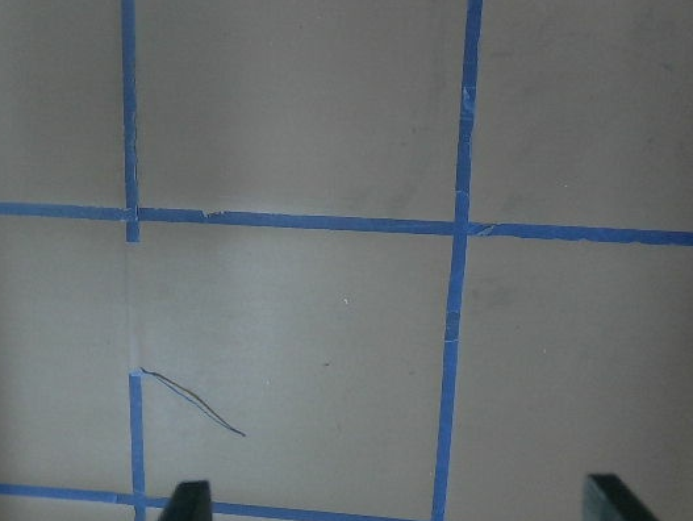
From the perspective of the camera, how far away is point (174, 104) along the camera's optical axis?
17.58 inches

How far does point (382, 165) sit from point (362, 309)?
108mm

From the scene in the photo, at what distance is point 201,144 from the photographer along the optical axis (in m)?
0.450

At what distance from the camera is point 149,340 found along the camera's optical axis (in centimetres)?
48.1

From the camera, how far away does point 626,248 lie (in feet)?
1.416

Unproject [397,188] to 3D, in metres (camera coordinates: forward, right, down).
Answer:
(0.441, 0.037, -0.051)

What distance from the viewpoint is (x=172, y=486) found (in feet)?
1.644

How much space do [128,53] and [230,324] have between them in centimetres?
21.2

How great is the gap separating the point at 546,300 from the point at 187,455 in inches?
12.12

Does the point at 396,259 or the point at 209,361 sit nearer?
the point at 396,259

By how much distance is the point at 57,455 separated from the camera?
0.508 meters

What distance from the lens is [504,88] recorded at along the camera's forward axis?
16.59 inches

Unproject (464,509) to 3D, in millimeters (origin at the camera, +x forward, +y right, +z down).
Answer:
(479, 93, 197)

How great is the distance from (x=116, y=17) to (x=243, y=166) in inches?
5.43

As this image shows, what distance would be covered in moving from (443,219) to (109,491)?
1.164ft

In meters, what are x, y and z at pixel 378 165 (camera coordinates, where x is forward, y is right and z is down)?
(0.439, 0.023, -0.068)

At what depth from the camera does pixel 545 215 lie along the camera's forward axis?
17.06 inches

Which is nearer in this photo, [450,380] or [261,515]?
[450,380]

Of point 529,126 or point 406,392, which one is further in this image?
point 406,392

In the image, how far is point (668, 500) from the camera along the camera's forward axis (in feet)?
1.511

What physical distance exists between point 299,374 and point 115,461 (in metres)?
0.175
